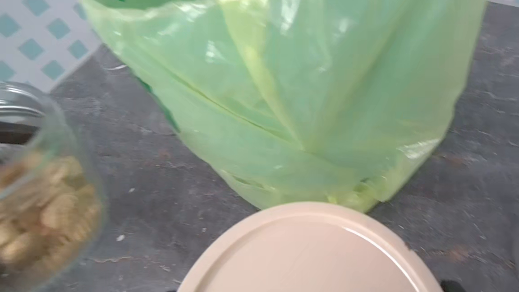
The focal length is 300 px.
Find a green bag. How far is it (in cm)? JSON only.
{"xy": [287, 3], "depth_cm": 11.8}
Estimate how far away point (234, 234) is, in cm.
9.6
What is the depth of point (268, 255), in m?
0.094
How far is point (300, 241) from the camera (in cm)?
9.5
